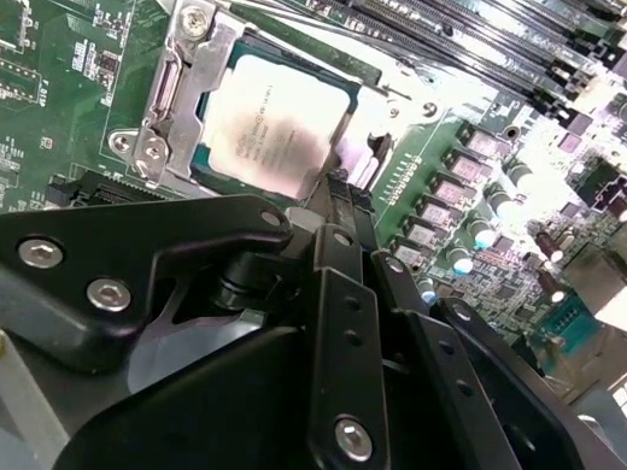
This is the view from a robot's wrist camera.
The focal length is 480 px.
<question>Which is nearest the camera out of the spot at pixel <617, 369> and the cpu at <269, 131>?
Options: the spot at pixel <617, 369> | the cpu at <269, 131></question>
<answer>the cpu at <269, 131></answer>
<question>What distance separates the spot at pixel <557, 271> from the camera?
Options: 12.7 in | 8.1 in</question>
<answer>8.1 in</answer>
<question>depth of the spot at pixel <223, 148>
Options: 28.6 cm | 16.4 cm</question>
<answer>16.4 cm</answer>
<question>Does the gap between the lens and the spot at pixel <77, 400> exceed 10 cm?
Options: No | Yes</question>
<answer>No</answer>
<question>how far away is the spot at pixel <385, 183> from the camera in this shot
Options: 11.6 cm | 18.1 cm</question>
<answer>18.1 cm</answer>
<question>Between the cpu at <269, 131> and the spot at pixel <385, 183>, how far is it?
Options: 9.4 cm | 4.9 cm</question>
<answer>4.9 cm</answer>
